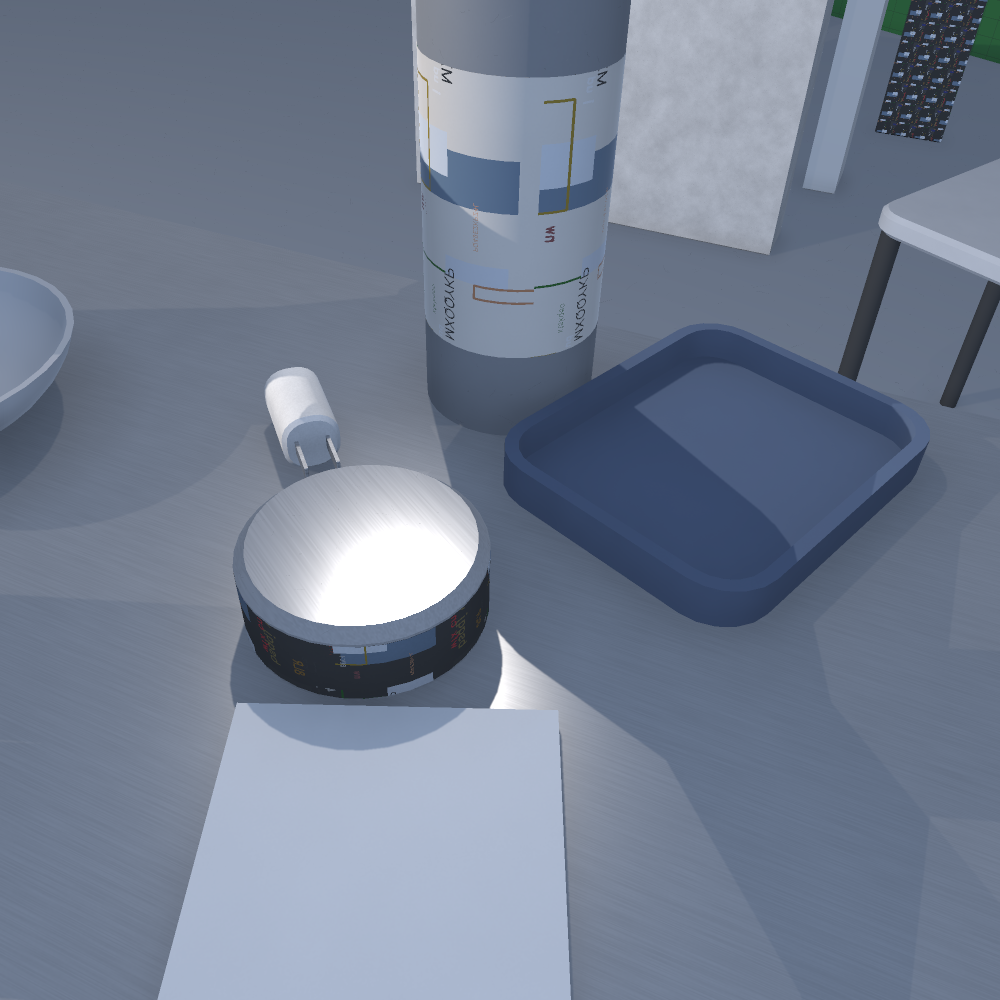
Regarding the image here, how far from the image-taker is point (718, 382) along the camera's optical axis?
1.464ft

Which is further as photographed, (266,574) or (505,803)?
(266,574)

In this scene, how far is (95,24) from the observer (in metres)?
3.35

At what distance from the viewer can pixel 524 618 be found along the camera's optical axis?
33.6 cm

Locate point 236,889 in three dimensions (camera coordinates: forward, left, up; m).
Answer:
(0.252, 0.070, -0.103)

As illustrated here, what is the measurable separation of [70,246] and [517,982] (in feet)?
1.55

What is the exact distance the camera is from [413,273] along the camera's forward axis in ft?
6.66

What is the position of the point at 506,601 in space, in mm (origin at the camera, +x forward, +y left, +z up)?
(342, -2, -37)

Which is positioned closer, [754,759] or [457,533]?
[754,759]

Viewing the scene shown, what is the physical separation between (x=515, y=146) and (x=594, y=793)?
21.8 cm

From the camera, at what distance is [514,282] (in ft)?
1.21

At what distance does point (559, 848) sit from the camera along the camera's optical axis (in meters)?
0.26

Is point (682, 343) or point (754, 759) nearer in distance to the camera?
point (754, 759)

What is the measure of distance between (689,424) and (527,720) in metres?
0.18

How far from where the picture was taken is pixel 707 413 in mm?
427

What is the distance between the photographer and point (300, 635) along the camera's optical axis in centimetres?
28.7

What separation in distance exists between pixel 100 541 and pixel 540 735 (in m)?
0.19
